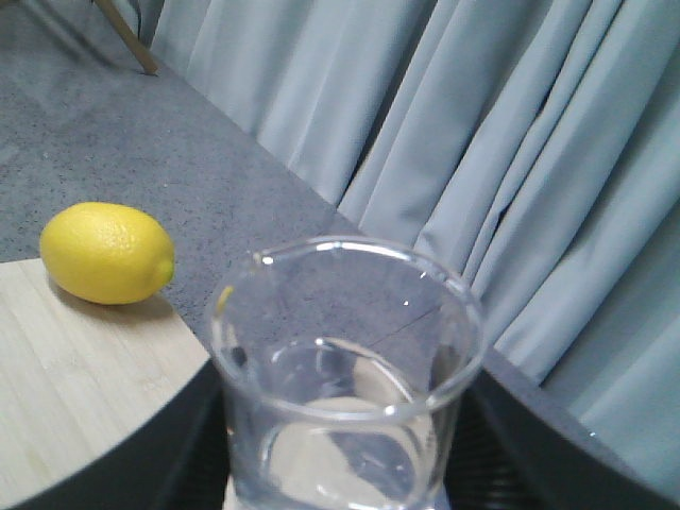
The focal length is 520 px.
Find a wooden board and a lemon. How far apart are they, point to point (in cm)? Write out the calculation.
Wooden board: at (88, 371), depth: about 30.7 cm
Lemon: at (107, 254), depth: about 31.4 cm
Gap in the image plane: about 6.9 cm
Depth gap = 31.4 - 30.7 = 0.7 cm
Distance = sqrt(gap in the image plane^2 + depth gap^2) = sqrt(6.9^2 + 0.7^2) = 6.9 cm
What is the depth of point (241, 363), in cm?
10.6
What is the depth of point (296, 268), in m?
0.107
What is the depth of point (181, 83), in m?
0.842
